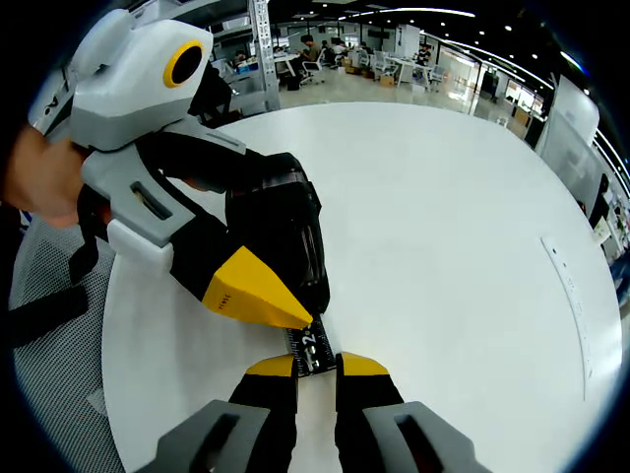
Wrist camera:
Say how far the spot at pixel (450,284) is from the blade at (308,344). Give it in cm. Format: JSON
Answer: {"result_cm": 12.3}
How far off is the blade at (308,344) from whoever took this picture? Give it in cm. Format: JSON
Answer: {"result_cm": 11.2}
checking depth order, the spot at pixel (360,144) or the case at (281,227) nearer the camera? Format: JSON
Answer: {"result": "case at (281,227)"}
Which sits further from the lens, the spot at pixel (328,126) or the spot at pixel (485,312)? Format: JSON
Answer: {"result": "spot at pixel (328,126)"}
Where along the depth axis is the spot at pixel (450,284), counting from the camera? Give it in cm. Format: JSON
Answer: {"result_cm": 14.7}
